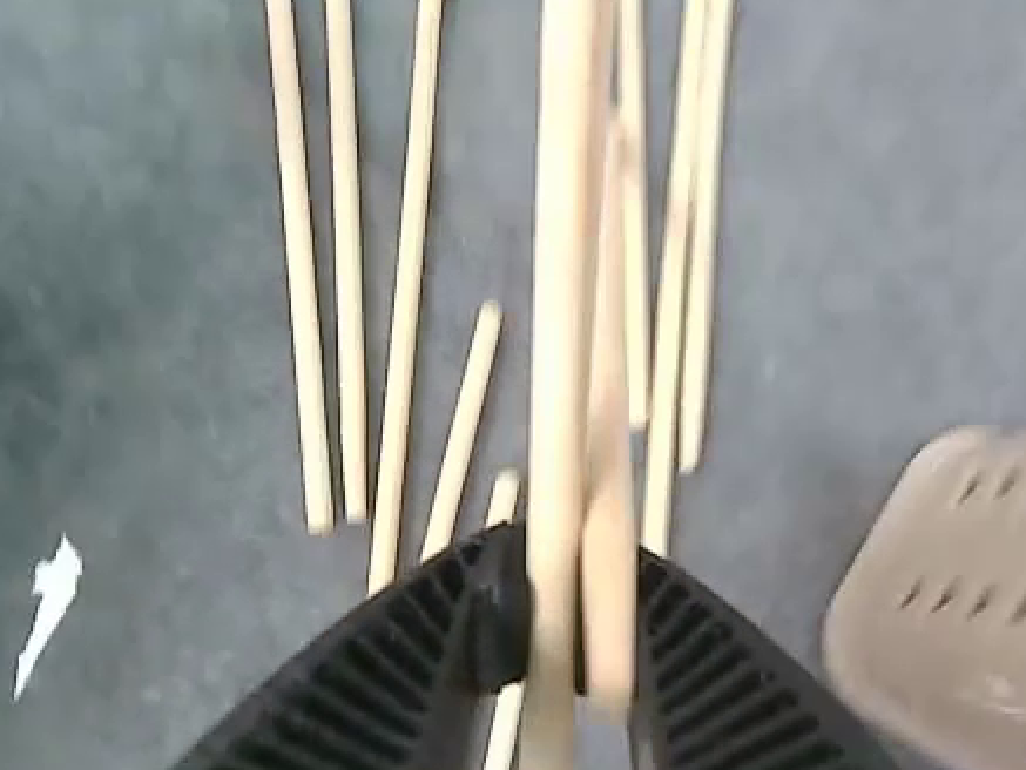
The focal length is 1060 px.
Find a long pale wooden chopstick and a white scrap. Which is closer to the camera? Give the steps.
Long pale wooden chopstick: pixel (278, 5), depth ≈ 25.7 cm
White scrap: pixel (55, 581), depth ≈ 23.2 cm
Depths: 23.2 < 25.7
Answer: white scrap
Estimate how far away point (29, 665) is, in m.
0.229
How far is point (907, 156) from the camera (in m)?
0.277
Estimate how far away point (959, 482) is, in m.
0.232
